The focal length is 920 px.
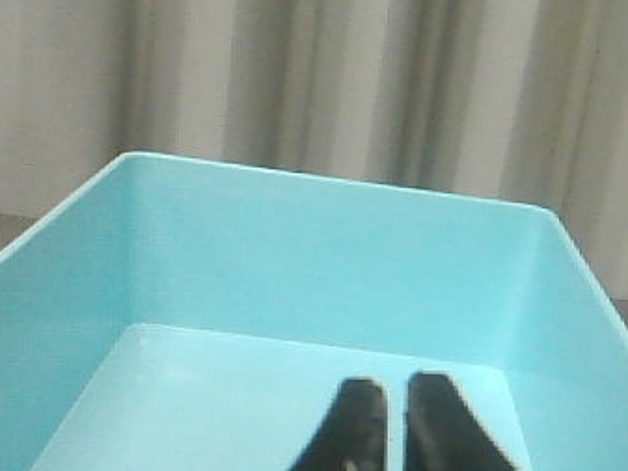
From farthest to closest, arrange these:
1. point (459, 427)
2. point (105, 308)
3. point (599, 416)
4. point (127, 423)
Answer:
point (105, 308)
point (127, 423)
point (599, 416)
point (459, 427)

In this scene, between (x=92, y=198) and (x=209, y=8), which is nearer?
(x=92, y=198)

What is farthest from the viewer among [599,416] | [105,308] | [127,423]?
[105,308]

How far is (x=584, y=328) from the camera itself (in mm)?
385

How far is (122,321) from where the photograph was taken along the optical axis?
50.8cm

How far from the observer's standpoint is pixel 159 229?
0.508 meters

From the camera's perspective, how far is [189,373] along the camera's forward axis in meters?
0.475

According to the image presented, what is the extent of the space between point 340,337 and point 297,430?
0.094 meters

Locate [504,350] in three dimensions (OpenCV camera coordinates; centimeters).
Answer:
(10.8, 6.6, 51.4)

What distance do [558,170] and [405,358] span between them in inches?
9.63

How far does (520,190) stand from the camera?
67.4 cm

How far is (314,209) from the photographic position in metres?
0.500

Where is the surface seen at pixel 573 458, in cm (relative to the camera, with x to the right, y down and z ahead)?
(10.5, 9.0, 36.5)

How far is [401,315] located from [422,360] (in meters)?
0.029

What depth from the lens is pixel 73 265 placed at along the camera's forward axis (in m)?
0.418

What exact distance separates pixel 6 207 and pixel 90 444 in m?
0.307

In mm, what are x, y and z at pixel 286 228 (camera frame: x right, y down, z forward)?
(-15, -4, 504)

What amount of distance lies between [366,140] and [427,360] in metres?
0.191

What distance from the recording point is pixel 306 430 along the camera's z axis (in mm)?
437

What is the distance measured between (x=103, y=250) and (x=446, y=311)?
18.8 cm

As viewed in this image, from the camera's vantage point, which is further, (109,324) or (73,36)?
(73,36)

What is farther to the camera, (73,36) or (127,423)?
(73,36)

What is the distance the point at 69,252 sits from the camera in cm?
41.0
